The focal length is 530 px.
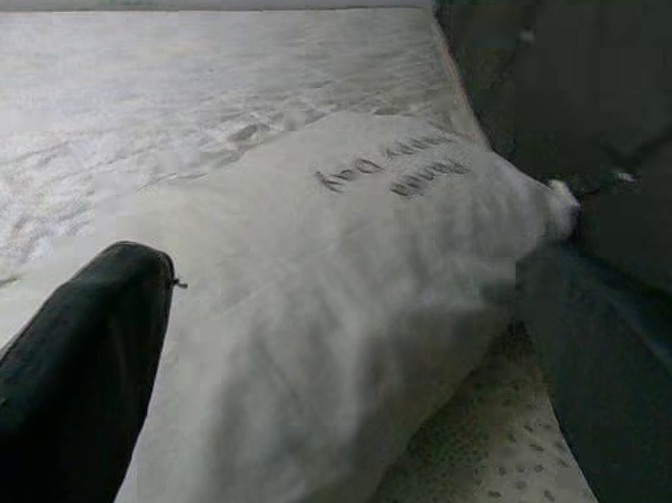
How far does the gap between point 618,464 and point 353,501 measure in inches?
11.42

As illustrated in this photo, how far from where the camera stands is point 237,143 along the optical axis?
2.634 feet

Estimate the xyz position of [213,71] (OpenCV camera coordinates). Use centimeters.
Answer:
(-23.4, -34.4, 100.2)

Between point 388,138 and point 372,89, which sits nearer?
point 388,138

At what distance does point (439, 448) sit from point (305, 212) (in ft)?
0.71

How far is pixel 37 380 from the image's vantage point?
59 mm

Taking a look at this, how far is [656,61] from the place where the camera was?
14.68 inches

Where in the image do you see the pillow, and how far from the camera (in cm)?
(318,263), 36.6 cm

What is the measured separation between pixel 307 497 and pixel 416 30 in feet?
3.44

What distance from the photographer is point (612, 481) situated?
8.0 centimetres

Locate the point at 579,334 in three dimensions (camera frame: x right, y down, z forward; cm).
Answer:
(3.8, 1.3, 8.7)

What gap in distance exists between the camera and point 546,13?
1.846 feet

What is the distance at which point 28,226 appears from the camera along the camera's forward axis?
65.6 centimetres

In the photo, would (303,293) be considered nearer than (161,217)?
Yes

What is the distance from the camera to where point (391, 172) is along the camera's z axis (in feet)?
1.46

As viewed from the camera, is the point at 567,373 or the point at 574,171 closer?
the point at 567,373

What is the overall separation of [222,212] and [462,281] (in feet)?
0.61

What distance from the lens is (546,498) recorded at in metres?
0.41
